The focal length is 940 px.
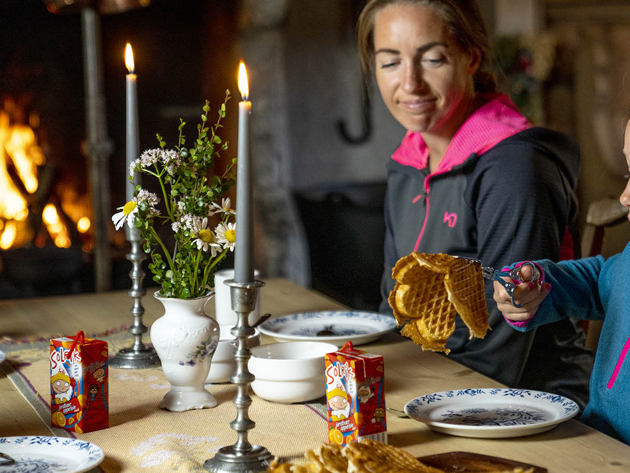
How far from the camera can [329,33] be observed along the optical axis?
4.12 metres

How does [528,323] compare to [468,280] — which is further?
[528,323]

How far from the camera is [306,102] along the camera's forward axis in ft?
13.5

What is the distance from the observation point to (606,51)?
455 centimetres

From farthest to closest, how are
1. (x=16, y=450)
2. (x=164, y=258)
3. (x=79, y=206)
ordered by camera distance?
(x=79, y=206), (x=164, y=258), (x=16, y=450)

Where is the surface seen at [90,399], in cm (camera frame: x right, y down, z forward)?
(-30, 22, 127)

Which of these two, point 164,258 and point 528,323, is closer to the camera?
point 528,323

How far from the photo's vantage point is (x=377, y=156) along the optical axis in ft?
14.1

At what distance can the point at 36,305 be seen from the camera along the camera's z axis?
219 cm

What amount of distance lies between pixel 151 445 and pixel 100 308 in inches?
38.5

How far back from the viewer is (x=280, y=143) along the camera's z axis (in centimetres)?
413

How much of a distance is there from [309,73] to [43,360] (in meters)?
2.64

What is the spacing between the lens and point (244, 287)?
1.07 metres

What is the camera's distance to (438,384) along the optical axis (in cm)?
146

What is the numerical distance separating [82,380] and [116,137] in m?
2.92

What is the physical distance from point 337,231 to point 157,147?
1.08 meters

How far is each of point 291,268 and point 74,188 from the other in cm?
100

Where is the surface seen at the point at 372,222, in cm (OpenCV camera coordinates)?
(22, -6, 362)

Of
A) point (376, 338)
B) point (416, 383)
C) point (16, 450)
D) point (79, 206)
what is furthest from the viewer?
point (79, 206)

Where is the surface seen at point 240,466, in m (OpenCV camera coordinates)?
(-0.09, 0.27, 1.10)

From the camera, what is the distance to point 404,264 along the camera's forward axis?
1268 mm

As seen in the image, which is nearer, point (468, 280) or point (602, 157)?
point (468, 280)

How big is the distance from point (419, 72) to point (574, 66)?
276 centimetres
